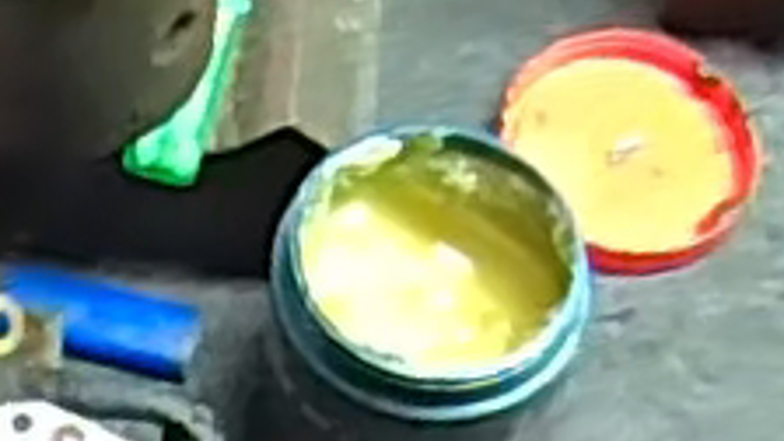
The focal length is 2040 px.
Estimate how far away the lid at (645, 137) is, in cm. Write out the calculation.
Edges: (555, 39), (711, 253)
Actual span: about 9.5 cm
Span in pixels = sqrt((711 - 555)^2 + (253 - 39)^2) = 265 px
Distance from the camera = focal length * actual span / span in pixels = 2040 * 9.5 / 265 = 73.1 cm
